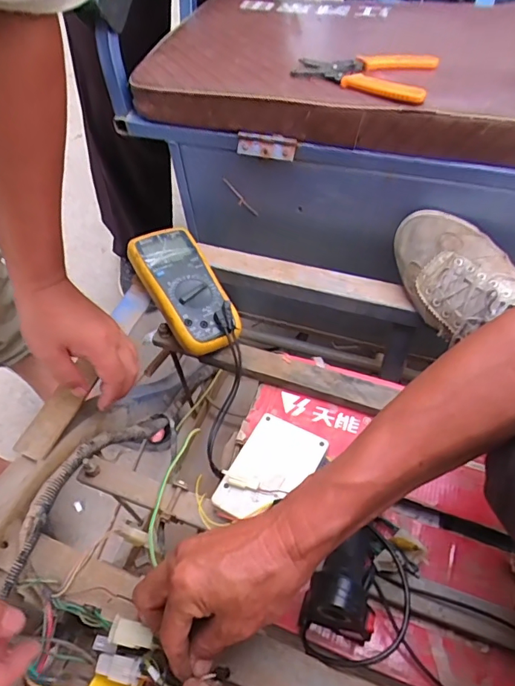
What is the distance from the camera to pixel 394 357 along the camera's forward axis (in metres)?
0.669

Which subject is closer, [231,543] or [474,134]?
[231,543]

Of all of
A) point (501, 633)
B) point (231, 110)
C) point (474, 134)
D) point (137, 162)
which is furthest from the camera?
point (137, 162)

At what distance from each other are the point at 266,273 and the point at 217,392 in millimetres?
237

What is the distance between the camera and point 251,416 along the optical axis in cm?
54.6

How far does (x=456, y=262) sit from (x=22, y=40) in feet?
1.487

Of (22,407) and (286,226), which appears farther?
(22,407)

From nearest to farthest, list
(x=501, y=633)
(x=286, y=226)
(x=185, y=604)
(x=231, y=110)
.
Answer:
(x=185, y=604), (x=501, y=633), (x=231, y=110), (x=286, y=226)

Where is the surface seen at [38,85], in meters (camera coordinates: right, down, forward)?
(-0.183, -0.215, 0.388)

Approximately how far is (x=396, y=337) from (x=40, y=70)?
494mm

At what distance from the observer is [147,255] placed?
1.901 feet

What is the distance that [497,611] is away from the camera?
15.82 inches

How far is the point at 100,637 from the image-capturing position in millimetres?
394

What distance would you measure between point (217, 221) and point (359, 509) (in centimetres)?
48.8

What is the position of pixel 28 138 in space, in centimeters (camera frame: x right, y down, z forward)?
(-19.9, -17.7, 40.3)

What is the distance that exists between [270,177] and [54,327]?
0.319 m

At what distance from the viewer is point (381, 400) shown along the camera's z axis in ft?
1.746

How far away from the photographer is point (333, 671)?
1.210 ft

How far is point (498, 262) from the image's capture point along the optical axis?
0.508m

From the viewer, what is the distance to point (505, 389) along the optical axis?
30.6 cm

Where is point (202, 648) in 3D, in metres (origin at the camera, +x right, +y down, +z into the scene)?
(-0.040, 0.225, 0.343)

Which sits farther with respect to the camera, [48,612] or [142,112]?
[142,112]

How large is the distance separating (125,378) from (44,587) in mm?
201
